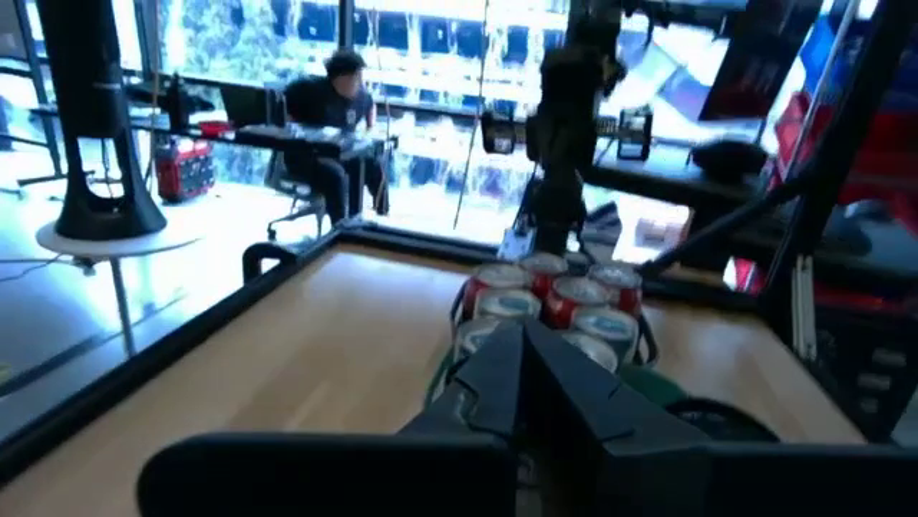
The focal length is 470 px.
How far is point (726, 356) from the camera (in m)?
0.60
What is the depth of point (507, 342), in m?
0.09
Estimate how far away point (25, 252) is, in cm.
231.7
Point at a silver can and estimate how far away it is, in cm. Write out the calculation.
Position in the image: (604, 322)
Edge pixels: (581, 309), (636, 346)
Apparent size = √((636 - 581)² + (346 - 309)²) = 66 px
Real size ≈ 5.2 cm
Depth = focal length × real size / apparent size = 470 × 5.2 / 66 = 37.0 cm
